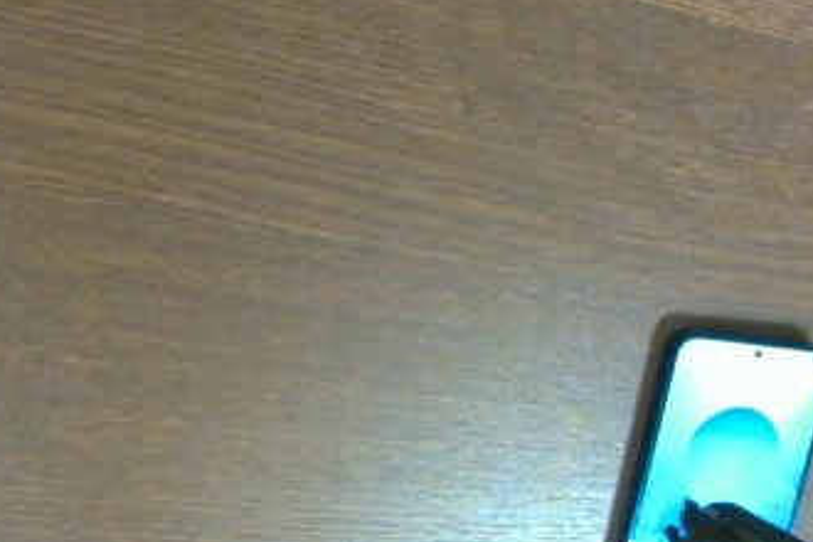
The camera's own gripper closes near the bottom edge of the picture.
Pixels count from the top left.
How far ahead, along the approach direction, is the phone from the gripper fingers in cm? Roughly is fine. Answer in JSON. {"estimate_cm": 19}
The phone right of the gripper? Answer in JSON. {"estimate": true}
